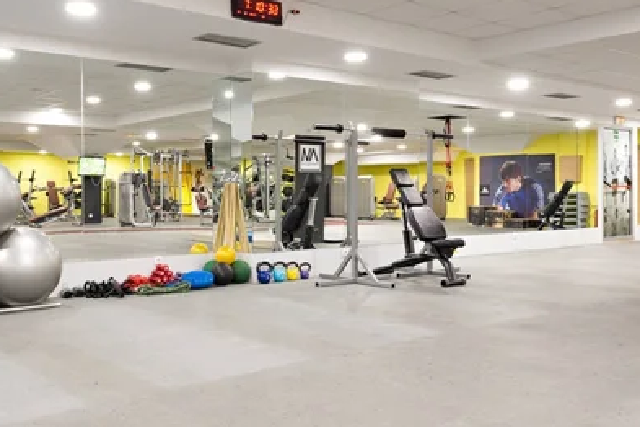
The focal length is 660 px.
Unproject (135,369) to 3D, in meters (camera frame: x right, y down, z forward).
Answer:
(-0.97, 0.82, 3.41)

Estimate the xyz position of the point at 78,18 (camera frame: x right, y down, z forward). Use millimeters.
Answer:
(-1986, -1604, 5178)

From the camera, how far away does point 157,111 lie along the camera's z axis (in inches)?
316

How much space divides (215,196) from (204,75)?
1.32 metres

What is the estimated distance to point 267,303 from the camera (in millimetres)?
5503

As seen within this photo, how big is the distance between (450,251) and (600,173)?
23.4 ft

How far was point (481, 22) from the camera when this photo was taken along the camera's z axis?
21.4 feet

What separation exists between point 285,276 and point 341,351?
3072 millimetres

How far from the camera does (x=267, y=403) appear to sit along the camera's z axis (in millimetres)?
2906

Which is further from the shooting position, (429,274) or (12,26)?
(429,274)

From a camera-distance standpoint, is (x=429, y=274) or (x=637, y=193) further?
(x=637, y=193)

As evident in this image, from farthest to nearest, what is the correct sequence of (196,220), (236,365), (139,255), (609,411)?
(196,220) → (139,255) → (236,365) → (609,411)

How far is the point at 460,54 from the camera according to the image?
286 inches

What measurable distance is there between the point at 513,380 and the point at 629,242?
34.9 ft

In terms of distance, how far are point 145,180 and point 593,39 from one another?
18.1 ft

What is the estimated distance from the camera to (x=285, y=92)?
7361mm

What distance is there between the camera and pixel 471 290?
249 inches

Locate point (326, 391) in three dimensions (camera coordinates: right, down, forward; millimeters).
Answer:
(24, 819, 3083)

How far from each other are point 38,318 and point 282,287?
95.9 inches

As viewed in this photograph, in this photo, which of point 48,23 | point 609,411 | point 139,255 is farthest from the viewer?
point 139,255

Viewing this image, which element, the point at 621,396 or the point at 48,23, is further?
the point at 48,23

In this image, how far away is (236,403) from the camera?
9.52 ft

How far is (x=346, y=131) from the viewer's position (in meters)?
6.96
